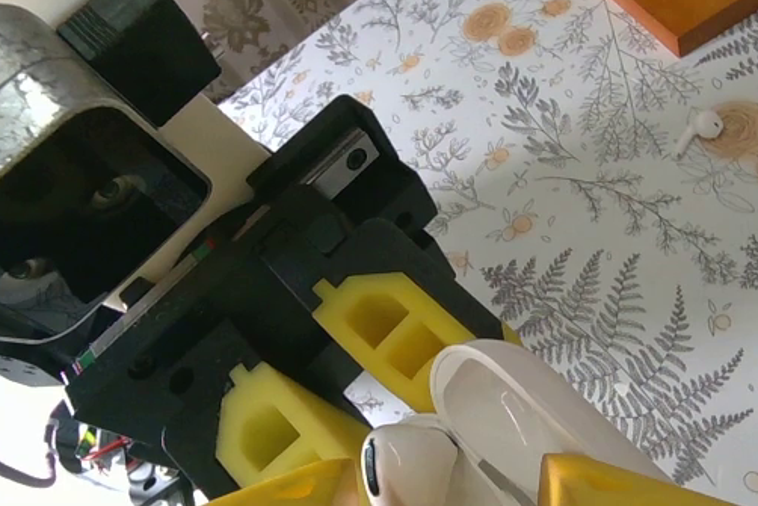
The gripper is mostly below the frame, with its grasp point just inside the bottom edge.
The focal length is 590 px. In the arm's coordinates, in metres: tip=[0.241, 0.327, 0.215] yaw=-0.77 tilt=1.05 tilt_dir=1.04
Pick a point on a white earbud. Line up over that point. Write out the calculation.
White earbud: pixel (406, 493)
Spot straight below the gripper: (472, 496)
Error right in the picture ≈ -0.009 m
Error up in the picture ≈ 0.001 m
Picture right, in the arm's axes = (cos(yaw), sin(yaw)) = (cos(-0.77), sin(-0.77)) = (0.718, -0.696)
Picture up, in the arm's axes = (-sin(yaw), cos(yaw)) = (0.696, 0.718)
Move = error right × picture right + error up × picture up = -0.009 × (0.718, -0.696) + 0.001 × (0.696, 0.718) = (-0.006, 0.007) m
Target = tip + move = (0.241, 0.327) + (-0.006, 0.007) = (0.235, 0.334) m
Distance to move = √((-0.006)² + 0.007²) = 0.009 m
Lined up already (within 0.02 m)? 0.009 < 0.02, so yes
